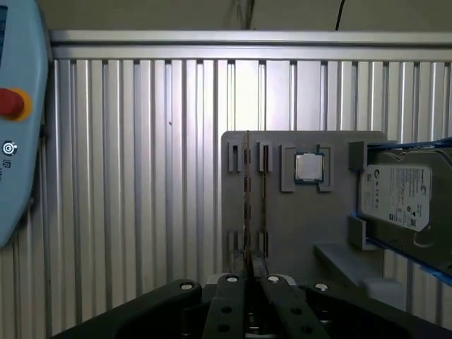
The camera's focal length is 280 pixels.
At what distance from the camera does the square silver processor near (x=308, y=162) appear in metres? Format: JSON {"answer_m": 0.335}
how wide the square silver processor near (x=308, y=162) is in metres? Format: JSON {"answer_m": 0.032}
